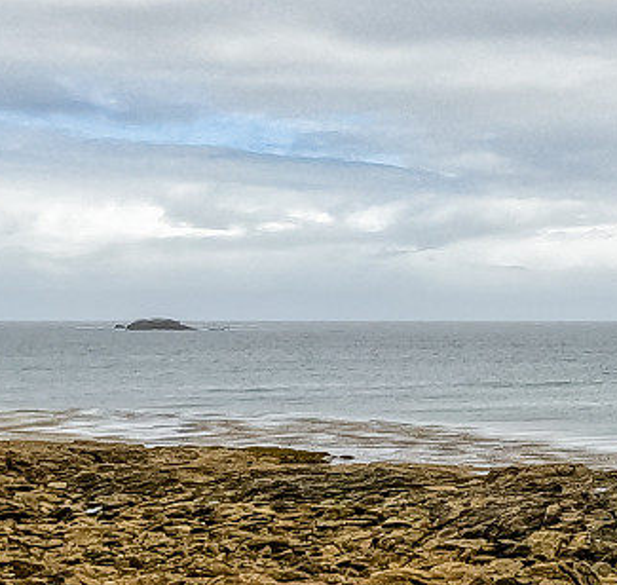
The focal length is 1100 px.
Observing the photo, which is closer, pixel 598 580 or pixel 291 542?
pixel 598 580

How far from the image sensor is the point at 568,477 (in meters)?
25.1

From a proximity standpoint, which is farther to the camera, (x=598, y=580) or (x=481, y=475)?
(x=481, y=475)

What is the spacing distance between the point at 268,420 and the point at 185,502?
2451 centimetres

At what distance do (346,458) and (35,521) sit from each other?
13.0m

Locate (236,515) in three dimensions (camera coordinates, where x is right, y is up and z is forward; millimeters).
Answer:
(-1278, -4104, 20361)

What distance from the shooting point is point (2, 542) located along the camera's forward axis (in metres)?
17.5

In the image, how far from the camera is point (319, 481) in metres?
25.0

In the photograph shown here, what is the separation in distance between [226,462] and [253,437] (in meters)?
10.5

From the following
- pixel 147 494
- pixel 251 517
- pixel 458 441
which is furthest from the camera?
pixel 458 441

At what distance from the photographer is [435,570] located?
12.9m

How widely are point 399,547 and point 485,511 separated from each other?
3319mm

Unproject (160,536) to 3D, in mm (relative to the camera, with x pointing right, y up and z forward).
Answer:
(-2336, -3952, 18096)

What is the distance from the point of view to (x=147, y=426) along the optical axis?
44044 millimetres

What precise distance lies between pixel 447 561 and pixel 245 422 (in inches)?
1255

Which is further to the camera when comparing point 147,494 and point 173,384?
point 173,384

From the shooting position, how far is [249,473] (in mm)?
26695

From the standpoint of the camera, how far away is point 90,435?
40.0m

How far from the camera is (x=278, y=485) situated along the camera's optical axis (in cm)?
2435

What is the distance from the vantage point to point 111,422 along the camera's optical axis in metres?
46.3

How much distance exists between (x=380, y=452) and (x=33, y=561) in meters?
19.1

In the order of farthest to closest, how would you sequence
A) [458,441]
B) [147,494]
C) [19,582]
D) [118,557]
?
[458,441] > [147,494] > [118,557] > [19,582]

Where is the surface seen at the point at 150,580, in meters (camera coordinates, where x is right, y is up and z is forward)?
(-1.84, -3.45, 13.43)
